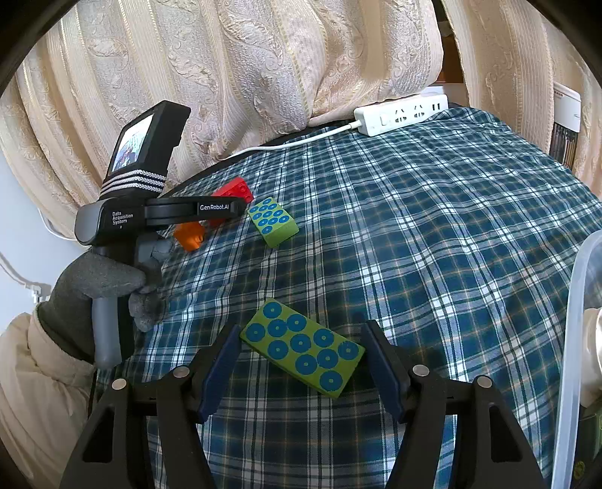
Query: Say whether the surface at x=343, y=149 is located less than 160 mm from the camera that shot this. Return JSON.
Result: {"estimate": false}
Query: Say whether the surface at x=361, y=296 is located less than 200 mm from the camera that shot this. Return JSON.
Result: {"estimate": true}
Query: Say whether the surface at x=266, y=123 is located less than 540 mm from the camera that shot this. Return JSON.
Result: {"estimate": true}
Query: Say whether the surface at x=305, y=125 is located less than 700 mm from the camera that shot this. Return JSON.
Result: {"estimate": true}
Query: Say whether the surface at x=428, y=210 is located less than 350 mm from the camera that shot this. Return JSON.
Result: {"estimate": true}
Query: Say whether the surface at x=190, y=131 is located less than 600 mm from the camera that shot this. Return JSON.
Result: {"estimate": true}
